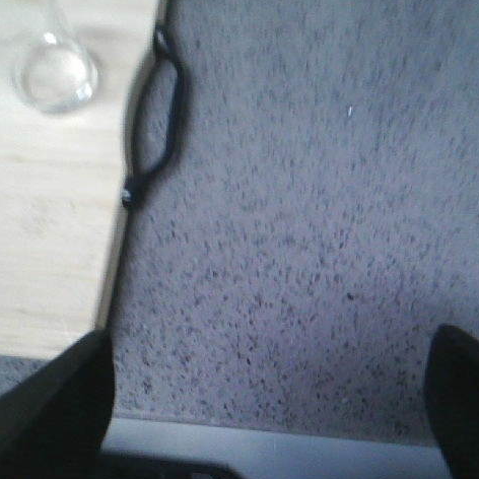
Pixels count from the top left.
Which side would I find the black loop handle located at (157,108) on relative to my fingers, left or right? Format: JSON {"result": "left"}
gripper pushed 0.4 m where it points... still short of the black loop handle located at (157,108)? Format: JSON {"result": false}
